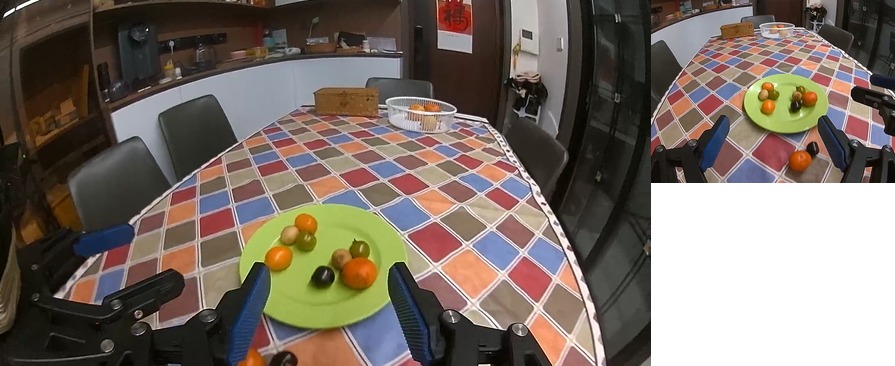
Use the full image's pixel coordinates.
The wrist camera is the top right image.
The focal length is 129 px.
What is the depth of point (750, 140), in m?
0.25
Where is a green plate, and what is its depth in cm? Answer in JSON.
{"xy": [788, 122], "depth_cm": 28.1}
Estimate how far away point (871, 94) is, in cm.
10.8
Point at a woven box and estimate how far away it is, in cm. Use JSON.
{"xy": [737, 30], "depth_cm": 88.4}
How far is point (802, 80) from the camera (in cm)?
40.0
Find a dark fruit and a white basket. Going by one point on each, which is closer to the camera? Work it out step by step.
Dark fruit: at (813, 148), depth ≈ 21.2 cm
White basket: at (777, 30), depth ≈ 80.0 cm
Depths: 21.2 < 80.0
Answer: dark fruit
